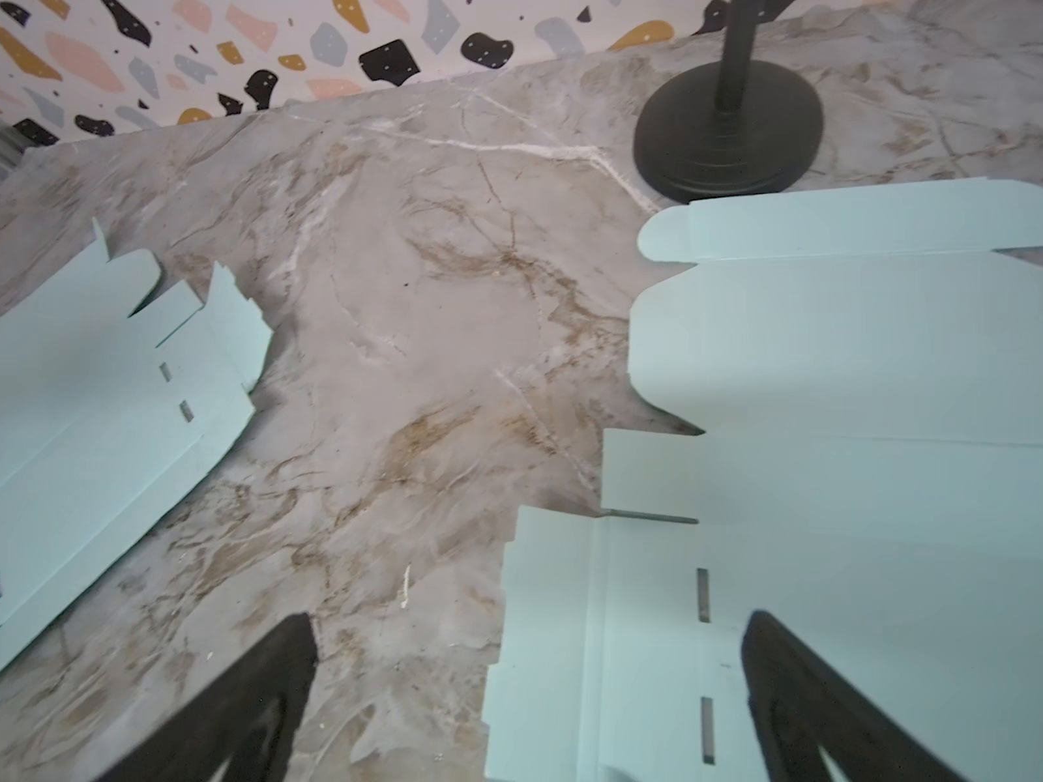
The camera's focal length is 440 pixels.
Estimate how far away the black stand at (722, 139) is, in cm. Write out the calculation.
True size ~ 11.0 cm
Edges: (673, 199), (783, 68)
Apparent size = sqrt((783 - 673)**2 + (199 - 68)**2) = 171 px
Depth = focal length * true size / apparent size = 440 * 11.0 / 171 = 28.3 cm
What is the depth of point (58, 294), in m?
0.393
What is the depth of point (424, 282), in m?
0.301
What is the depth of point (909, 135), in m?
0.262
